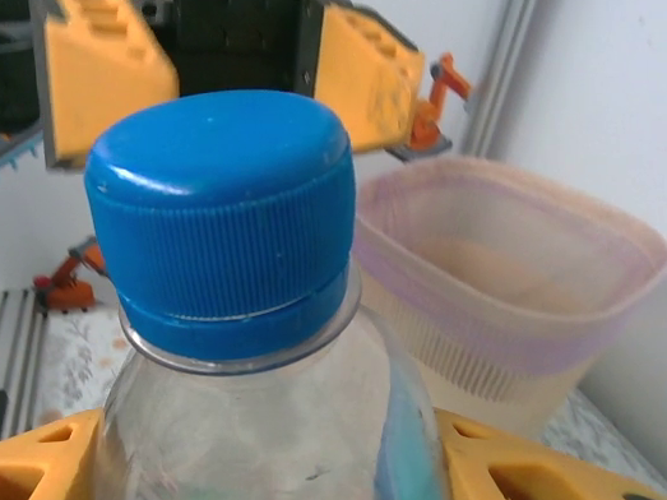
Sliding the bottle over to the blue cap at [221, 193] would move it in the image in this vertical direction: up.
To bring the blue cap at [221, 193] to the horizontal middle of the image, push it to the right.
